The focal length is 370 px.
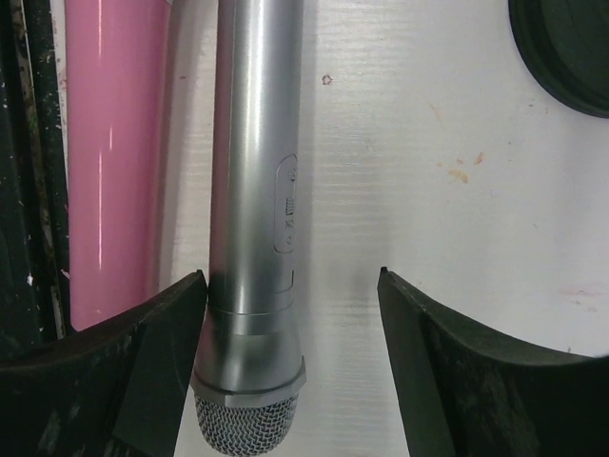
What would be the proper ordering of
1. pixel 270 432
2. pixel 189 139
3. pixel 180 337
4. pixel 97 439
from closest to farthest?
pixel 97 439, pixel 180 337, pixel 270 432, pixel 189 139

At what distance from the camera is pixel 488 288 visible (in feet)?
0.593

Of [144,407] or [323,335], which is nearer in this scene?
[144,407]

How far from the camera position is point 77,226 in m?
0.145

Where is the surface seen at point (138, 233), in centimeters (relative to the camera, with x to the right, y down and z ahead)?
(-6.8, 0.1, 15.0)

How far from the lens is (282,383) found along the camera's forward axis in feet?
0.468

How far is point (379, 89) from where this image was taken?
0.162 metres

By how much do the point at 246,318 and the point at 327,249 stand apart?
0.179ft

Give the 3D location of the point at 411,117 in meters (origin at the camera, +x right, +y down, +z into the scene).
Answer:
(0.046, -0.050, 0.164)

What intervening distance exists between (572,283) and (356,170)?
0.120m

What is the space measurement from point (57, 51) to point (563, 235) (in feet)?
0.796

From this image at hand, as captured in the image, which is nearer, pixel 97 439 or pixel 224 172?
pixel 97 439

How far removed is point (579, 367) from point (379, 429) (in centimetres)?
17.8

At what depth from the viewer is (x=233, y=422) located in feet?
0.452

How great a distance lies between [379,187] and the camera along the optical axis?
0.170 m

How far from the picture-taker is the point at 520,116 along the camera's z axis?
0.540 ft

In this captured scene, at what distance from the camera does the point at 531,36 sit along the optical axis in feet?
0.500

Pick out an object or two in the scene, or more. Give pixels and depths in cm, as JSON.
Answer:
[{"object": "pink microphone", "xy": [110, 162], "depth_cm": 13.8}, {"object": "silver microphone", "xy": [254, 191], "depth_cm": 13.5}]
